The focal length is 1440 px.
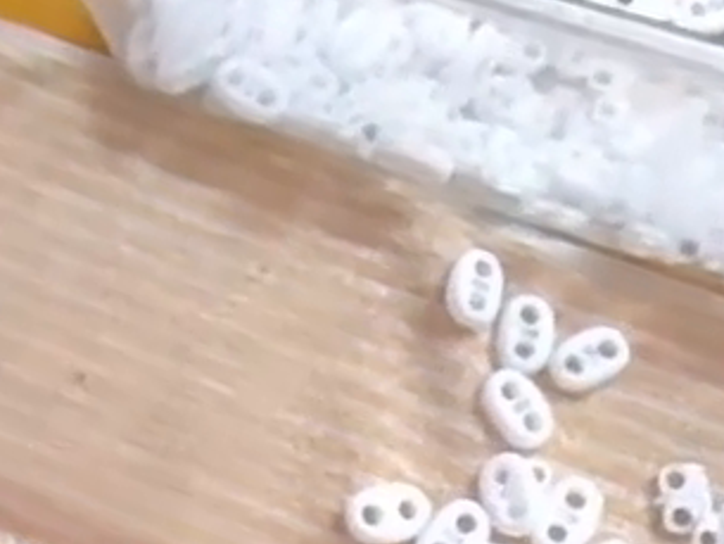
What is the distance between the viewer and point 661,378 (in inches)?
15.74

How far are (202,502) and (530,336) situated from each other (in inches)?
3.91

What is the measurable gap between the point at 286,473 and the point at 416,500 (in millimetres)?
35

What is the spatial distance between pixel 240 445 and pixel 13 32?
143 millimetres

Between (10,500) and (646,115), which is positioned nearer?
(10,500)

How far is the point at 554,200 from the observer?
39.9 centimetres

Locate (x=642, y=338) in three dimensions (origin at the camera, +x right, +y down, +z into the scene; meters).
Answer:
(0.077, 0.018, 0.403)

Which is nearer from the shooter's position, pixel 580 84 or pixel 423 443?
pixel 423 443

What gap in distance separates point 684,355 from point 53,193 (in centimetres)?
18.2

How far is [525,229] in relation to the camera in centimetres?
40.9

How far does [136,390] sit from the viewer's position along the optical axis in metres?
0.388

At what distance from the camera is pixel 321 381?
15.39 inches

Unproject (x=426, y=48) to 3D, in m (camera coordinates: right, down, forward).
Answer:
(0.018, -0.064, 0.422)

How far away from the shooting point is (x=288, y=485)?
0.381m

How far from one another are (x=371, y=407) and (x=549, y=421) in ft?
0.156

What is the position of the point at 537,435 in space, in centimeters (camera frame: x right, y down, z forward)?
(4.7, 4.4, 38.8)

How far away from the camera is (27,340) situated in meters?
0.389

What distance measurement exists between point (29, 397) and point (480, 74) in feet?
0.522

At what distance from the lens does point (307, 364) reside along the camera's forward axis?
0.393 metres

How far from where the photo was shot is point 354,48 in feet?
1.360
